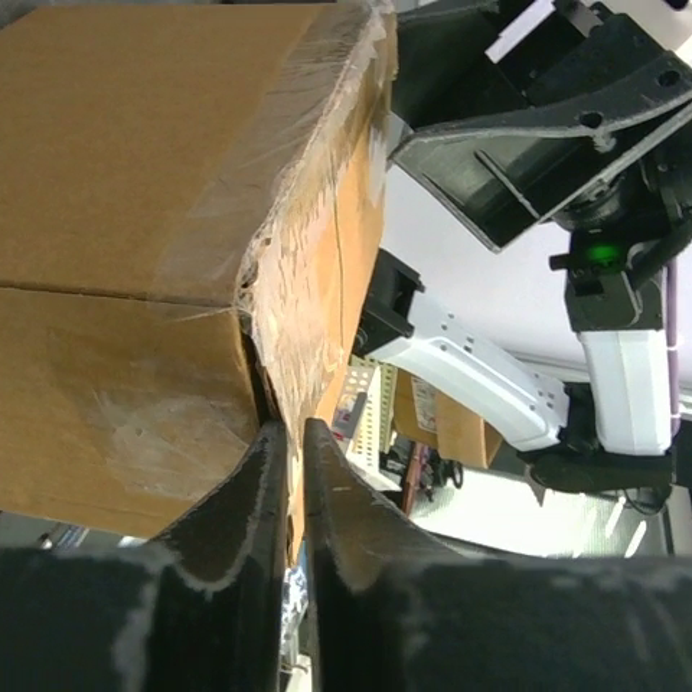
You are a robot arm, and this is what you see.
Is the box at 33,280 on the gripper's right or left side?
left
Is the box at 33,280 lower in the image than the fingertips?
no
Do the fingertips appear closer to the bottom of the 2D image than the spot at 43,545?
no
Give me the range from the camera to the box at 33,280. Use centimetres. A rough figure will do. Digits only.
13
